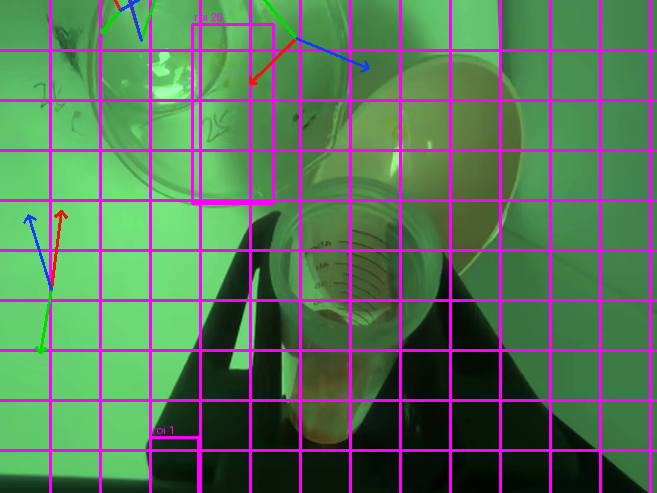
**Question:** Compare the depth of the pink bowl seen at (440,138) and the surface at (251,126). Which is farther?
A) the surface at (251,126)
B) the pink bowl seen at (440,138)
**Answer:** B)

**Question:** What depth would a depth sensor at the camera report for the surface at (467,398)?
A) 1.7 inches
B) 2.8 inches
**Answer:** B)

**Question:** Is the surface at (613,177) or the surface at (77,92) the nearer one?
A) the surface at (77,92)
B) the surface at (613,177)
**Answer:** A)

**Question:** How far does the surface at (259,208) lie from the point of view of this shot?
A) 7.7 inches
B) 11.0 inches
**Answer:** B)

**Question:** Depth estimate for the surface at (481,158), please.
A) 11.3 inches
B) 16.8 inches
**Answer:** A)

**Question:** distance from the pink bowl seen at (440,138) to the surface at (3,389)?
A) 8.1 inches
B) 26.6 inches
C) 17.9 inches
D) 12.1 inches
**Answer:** D)

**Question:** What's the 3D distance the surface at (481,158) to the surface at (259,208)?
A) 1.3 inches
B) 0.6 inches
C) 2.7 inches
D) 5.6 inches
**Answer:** D)

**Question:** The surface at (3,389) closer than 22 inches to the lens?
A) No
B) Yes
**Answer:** B)

